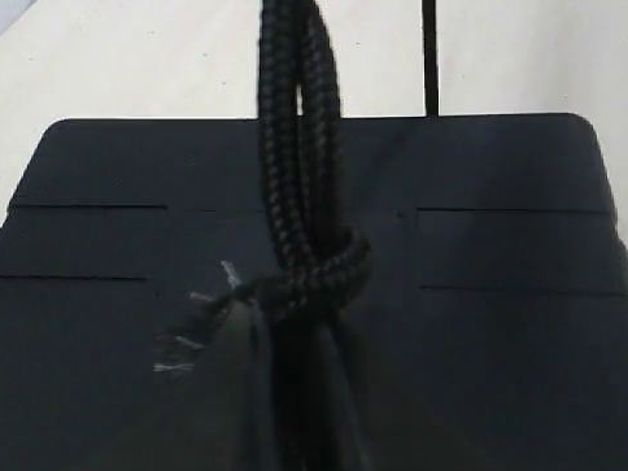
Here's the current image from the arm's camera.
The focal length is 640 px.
Prompt: Check whether pixel (x=310, y=218) lies at a greater depth than pixel (x=485, y=104).
Response: no

Prompt: Of pixel (x=282, y=120) and pixel (x=21, y=140), which lies nearer to the camera?
Response: pixel (x=282, y=120)

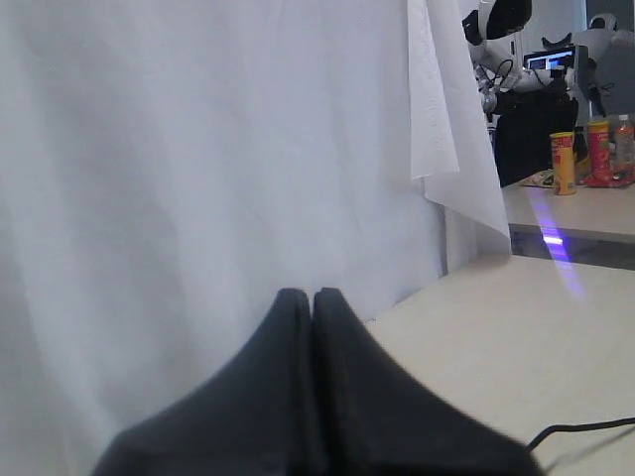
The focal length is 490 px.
Prompt: Check whether pixel (x=529, y=397) lies at a greater depth than pixel (x=41, y=302).
Response: yes

Prompt: Of pixel (x=372, y=215) and pixel (x=154, y=101), which lies nearer to the camera?
Response: pixel (x=154, y=101)

